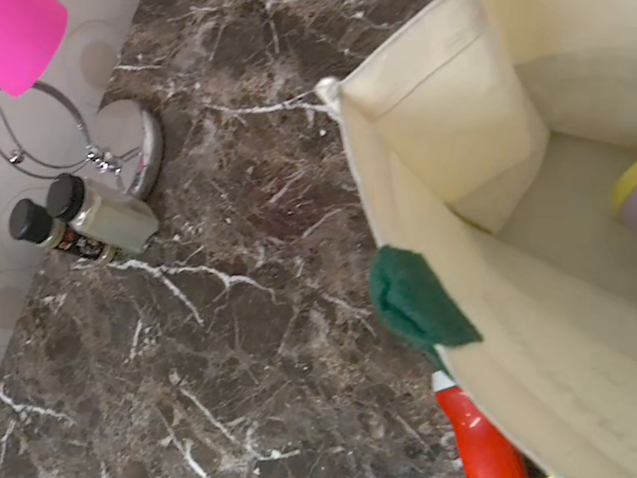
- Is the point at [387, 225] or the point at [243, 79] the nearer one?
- The point at [387, 225] is nearer.
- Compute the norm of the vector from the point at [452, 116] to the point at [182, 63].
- Best guess: 18.5 inches.
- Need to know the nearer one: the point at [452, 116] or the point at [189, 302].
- It's the point at [452, 116].
